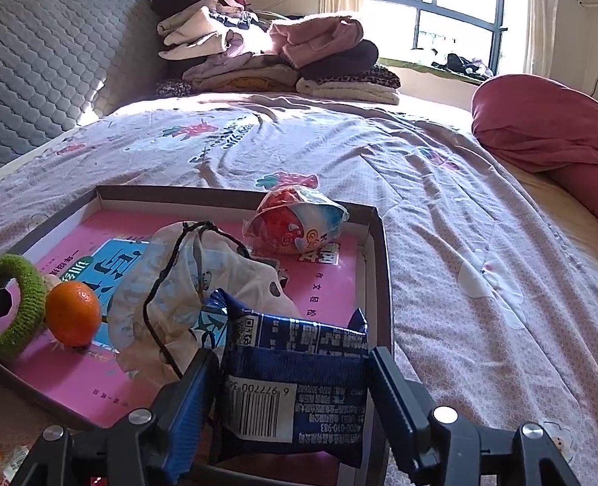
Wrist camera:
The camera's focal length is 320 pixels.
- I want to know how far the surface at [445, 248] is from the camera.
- 26.1 cm
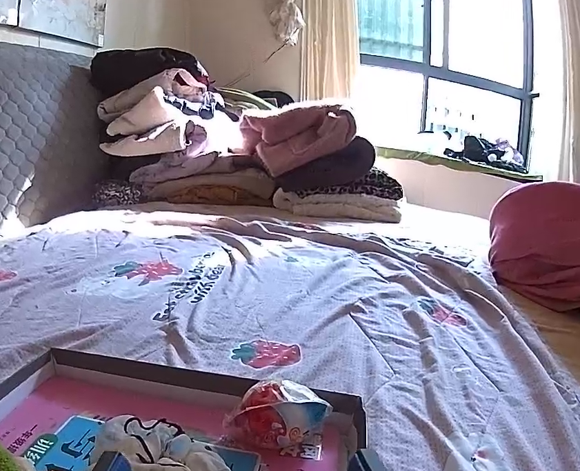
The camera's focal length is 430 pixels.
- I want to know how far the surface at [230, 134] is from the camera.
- 142.0 cm
